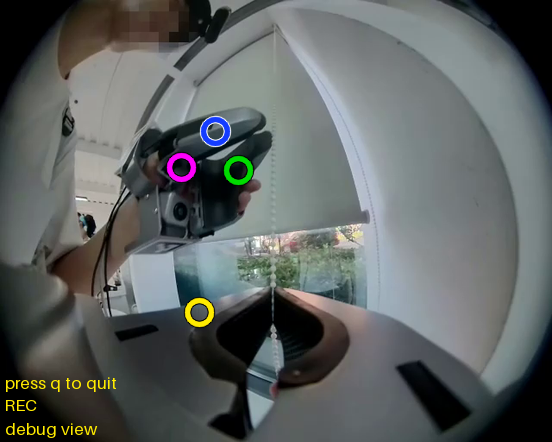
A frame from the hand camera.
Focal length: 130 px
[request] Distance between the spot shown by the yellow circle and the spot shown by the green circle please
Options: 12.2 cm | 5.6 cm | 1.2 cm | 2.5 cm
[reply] 12.2 cm
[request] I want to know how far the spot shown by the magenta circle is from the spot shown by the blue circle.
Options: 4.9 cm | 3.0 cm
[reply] 4.9 cm
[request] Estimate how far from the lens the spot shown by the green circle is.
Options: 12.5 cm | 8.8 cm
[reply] 12.5 cm
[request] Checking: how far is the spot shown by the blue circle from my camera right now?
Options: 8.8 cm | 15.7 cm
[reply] 8.8 cm
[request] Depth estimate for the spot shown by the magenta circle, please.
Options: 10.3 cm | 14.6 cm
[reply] 10.3 cm
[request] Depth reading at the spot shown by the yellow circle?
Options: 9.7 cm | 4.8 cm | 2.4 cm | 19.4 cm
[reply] 4.8 cm
